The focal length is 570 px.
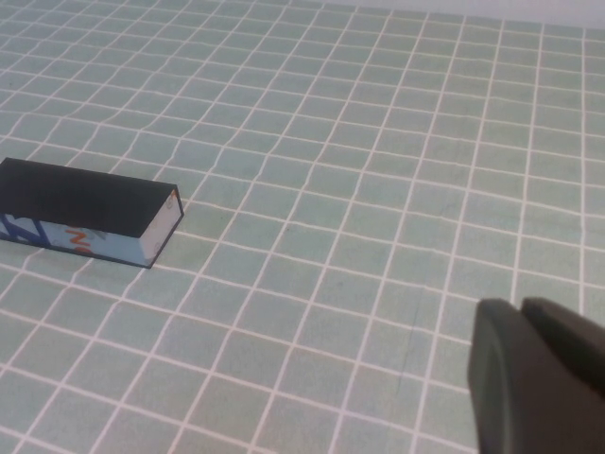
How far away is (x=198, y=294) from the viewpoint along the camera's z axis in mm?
464

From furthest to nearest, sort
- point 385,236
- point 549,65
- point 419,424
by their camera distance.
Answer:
point 549,65
point 385,236
point 419,424

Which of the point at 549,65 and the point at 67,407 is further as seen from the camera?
the point at 549,65

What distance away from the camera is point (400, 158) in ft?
1.89

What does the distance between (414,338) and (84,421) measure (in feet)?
0.78

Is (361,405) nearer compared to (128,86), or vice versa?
(361,405)

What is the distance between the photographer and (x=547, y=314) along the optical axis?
0.10m

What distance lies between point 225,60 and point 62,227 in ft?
1.16

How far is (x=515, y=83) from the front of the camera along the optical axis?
0.66 m

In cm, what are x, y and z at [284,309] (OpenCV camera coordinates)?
(-1.3, 5.5, 44.9)

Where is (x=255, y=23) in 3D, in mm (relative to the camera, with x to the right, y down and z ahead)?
(-62, -297, 793)

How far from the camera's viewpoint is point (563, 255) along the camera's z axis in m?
0.47

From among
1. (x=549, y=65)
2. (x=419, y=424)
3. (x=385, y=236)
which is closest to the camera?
(x=419, y=424)

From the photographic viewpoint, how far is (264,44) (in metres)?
0.75

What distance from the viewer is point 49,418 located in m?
0.39

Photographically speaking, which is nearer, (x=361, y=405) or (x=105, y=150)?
(x=361, y=405)

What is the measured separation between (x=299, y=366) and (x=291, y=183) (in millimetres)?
204

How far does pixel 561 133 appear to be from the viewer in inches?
23.26

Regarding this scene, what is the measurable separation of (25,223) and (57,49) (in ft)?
1.25

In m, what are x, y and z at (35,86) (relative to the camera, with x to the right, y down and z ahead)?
(-0.319, -0.184, 0.697)

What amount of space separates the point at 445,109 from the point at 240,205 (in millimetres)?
260

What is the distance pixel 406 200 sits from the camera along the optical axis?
530 mm

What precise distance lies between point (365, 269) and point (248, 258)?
0.327ft
